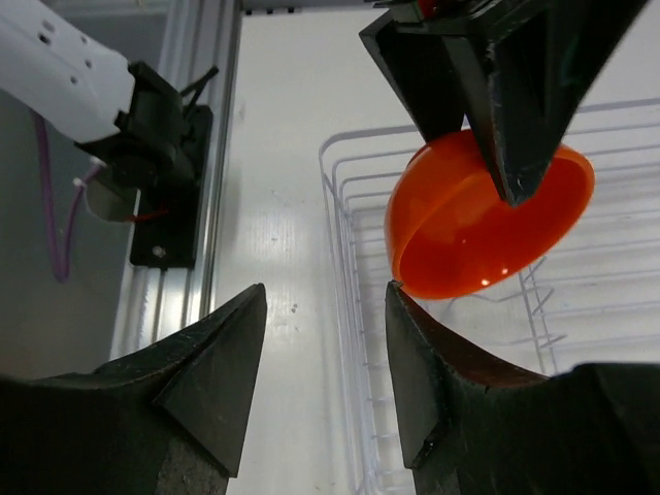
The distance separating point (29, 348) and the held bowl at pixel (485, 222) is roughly 18.0 in.
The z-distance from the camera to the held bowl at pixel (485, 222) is 9.6 in.
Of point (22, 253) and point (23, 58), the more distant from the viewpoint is point (22, 253).
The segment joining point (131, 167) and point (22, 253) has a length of 8.4 in.
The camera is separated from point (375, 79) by 19.4 in.
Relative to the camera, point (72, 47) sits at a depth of 10.9 in.
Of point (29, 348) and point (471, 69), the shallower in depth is point (471, 69).
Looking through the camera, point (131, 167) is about 13.8 in away.
